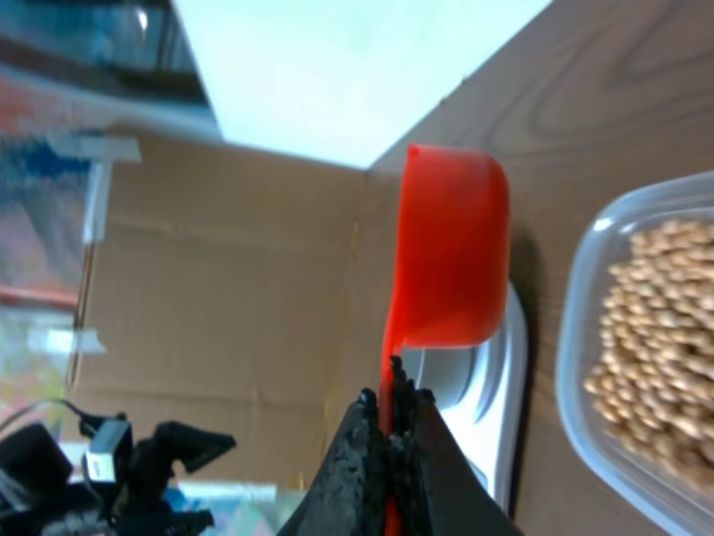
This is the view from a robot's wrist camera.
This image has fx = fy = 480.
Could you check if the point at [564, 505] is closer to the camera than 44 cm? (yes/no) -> yes
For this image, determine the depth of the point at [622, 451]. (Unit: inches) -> 7.2 in
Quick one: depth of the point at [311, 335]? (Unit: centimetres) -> 120.6 cm
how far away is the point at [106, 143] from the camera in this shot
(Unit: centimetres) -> 113.5 cm
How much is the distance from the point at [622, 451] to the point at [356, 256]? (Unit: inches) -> 38.5 in
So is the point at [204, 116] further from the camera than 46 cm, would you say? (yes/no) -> yes
